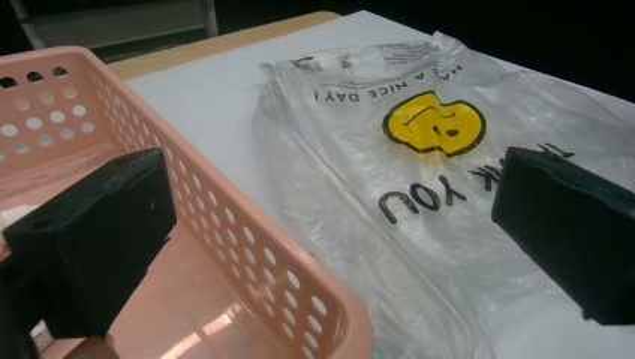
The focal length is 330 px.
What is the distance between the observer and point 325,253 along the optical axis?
0.223m

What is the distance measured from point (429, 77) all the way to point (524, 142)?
0.145 meters

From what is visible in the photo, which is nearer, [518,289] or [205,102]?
[518,289]

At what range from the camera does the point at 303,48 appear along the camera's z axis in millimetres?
472

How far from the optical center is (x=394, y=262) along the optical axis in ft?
0.727

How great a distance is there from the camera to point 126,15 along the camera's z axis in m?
1.470

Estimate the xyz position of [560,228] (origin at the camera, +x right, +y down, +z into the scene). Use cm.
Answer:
(5.1, 1.0, 6.7)

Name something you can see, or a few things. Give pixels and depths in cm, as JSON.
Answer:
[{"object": "bag", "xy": [418, 172], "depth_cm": 29.0}]

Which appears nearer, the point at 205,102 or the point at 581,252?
the point at 581,252

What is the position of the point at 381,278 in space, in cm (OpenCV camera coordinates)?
(4.1, 6.5, 21.2)

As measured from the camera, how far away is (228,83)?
38.4 cm

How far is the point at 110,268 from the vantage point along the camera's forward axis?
6.1cm

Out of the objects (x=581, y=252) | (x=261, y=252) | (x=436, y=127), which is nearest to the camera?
(x=581, y=252)

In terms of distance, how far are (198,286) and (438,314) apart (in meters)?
0.147

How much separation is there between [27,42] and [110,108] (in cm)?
154.9

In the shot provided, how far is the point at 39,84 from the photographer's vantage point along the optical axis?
0.232 metres

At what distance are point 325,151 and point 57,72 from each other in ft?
0.715

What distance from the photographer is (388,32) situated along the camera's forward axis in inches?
21.66
